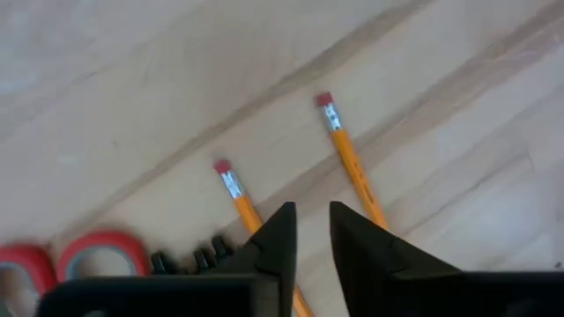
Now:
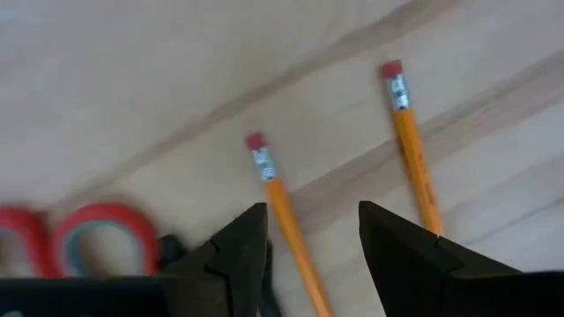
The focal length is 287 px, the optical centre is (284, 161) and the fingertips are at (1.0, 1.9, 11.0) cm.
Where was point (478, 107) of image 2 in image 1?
[397, 121]
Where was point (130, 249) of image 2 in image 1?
[125, 267]
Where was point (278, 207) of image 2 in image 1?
[247, 218]
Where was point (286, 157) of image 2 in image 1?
[249, 176]
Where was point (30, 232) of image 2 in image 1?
[34, 263]
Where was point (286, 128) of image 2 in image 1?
[247, 152]
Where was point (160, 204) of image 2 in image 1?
[148, 227]
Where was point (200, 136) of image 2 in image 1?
[177, 166]
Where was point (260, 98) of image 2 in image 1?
[223, 131]
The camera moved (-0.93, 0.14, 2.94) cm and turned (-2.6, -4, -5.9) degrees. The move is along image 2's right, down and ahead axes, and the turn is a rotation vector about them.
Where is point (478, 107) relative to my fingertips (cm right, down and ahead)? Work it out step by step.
In image 1: (397, 121)
Lens distortion: small
With the camera's turn undone = (397, 121) rotated by (2.6, 4, 5.9) degrees = (426, 120)
Parallax in x = 426 - 478 = -52 px
Pixels from centre = 426 - 284 = 142 px
Depth = (focal length * move right - pixels from centre * move ahead) / parallax = (287 * (-0.93) - 142 * 2.94) / (-52) = (-266.91 - 417.48) / (-52) = -684.39 / (-52) = 13.2 cm
Right of the camera = (x - centre x) * depth / focal length = (478 - 284) * 13.2 / 287 = 8.9 cm
Down from the camera = (y - centre y) * depth / focal length = (107 - 161) * 13.2 / 287 = -2.5 cm
From the fingertips = (right, down, depth) - fingertips = (8.9, -2.5, 13.2) - (1.0, 1.9, 11.0) = (7.9, -4.4, 2.2) cm
If I closed now, would that point be between the fingertips? no
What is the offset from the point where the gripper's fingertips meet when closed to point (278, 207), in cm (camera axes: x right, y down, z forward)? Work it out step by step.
In image 1: (247, 218)
Lens distortion: small
With the camera's turn undone = (247, 218) rotated by (2.6, 4, 5.9) degrees = (262, 201)
Parallax in x = 262 - 278 = -16 px
Pixels from centre = 262 - 284 = -22 px
Depth = (focal length * move right - pixels from centre * move ahead) / parallax = (287 * (-0.93) - (-22) * 2.94) / (-16) = (-266.91 - (-64.68)) / (-16) = -202.23 / (-16) = 12.6 cm
Right of the camera = (x - centre x) * depth / focal length = (278 - 284) * 12.6 / 287 = -0.3 cm
Down from the camera = (y - centre y) * depth / focal length = (207 - 161) * 12.6 / 287 = 2.0 cm
From the fingertips = (right, down, depth) - fingertips = (-0.3, 2.0, 12.6) - (1.0, 1.9, 11.0) = (-1.3, 0.1, 1.6) cm
If I closed now, would that point be between the fingertips? no
